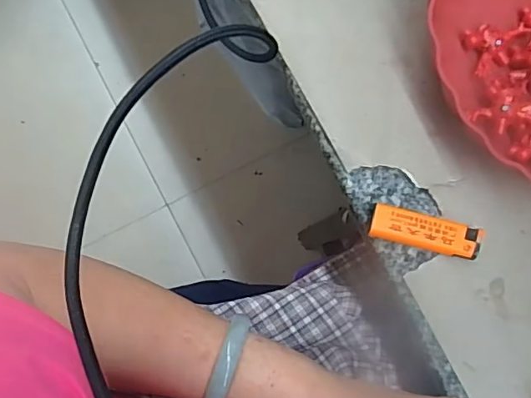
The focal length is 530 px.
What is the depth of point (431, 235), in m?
0.366
